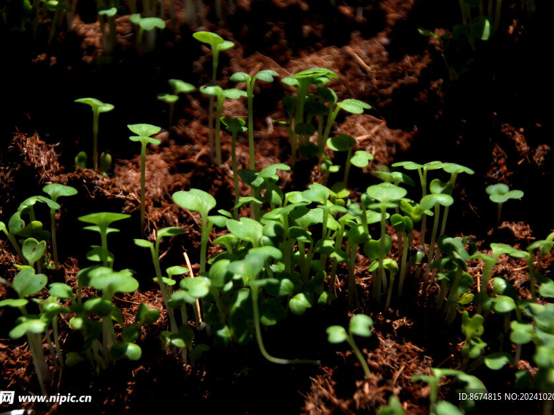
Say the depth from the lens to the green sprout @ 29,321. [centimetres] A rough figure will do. Maybe 21 centimetres.
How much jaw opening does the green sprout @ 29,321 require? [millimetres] Approximately 12 millimetres.
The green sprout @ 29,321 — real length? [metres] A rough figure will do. 0.04 metres.
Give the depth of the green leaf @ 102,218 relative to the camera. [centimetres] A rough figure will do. The green leaf @ 102,218 sits about 22 centimetres away.
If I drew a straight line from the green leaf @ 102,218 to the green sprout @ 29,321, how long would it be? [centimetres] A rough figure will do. It's about 4 centimetres.
